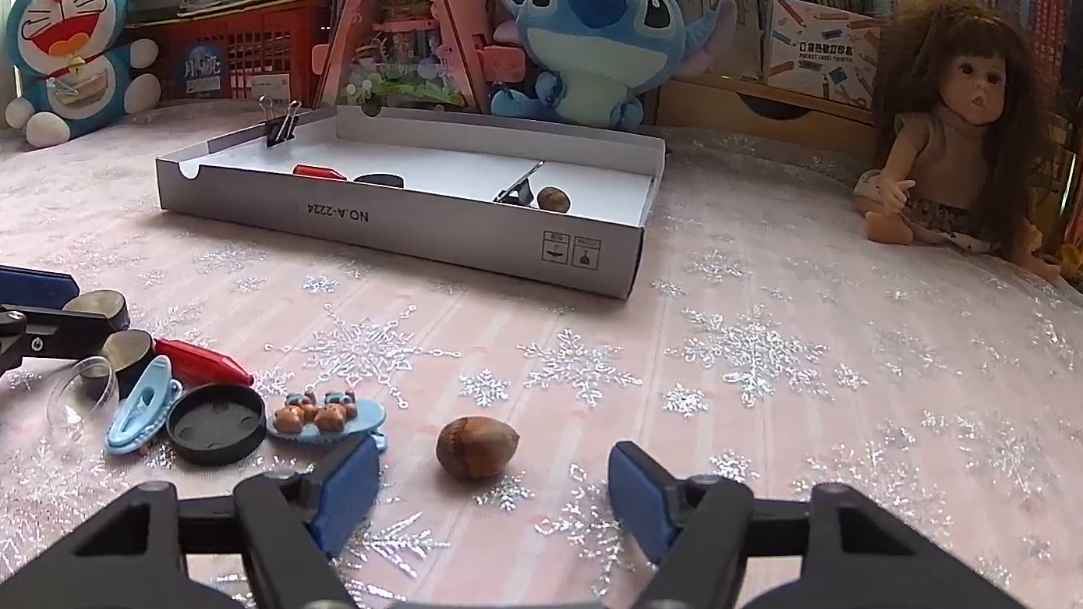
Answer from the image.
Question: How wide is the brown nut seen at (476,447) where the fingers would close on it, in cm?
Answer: 2.2 centimetres

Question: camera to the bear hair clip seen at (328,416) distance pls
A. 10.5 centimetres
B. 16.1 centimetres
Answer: B

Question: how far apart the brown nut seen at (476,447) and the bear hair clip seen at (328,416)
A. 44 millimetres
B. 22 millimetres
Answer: A

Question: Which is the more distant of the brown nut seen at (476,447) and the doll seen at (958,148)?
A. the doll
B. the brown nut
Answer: A

